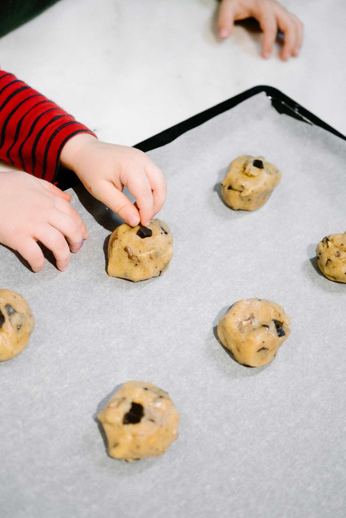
Prompt: Depth reading at the cookie dough ball with chocolate chunk located at x=139, y=421 in cm?
Response: About 29.6 centimetres.

Prompt: How much distance separates the camera from the surface at x=305, y=142 in cm?
Response: About 44.3 centimetres.

Prompt: which one is more distant the surface at x=114, y=332 or the surface at x=208, y=186
Response: The surface at x=208, y=186.

